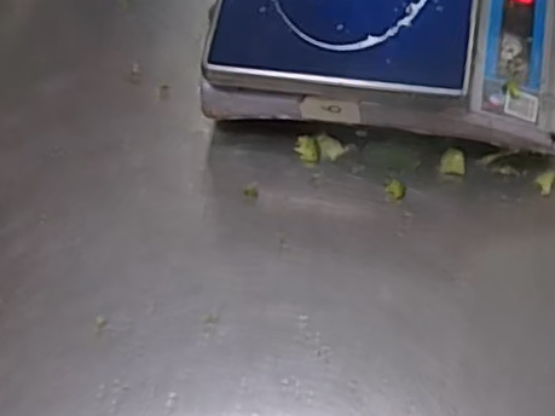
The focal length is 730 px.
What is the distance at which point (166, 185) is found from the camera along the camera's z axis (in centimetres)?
66.0

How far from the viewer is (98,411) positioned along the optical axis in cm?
57.3

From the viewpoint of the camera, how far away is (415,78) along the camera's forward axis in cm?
55.4

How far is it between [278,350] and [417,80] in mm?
238

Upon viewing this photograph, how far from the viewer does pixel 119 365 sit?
0.592m

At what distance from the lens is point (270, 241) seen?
0.626 m

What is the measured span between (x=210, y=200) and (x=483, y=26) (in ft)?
0.895

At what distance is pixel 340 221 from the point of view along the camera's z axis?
2.050ft

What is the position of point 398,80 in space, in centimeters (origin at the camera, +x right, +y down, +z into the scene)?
(9.4, -9.8, 56.0)

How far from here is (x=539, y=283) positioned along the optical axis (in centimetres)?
58.2

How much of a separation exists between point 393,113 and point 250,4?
0.468ft

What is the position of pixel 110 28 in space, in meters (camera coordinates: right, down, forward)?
(-0.162, -0.175, 0.734)

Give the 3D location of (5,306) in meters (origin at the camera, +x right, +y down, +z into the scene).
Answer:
(-0.228, 0.084, 0.626)

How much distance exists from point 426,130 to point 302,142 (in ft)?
0.386

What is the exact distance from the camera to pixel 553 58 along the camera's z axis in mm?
603

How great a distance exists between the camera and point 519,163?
626mm

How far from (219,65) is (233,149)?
0.323ft
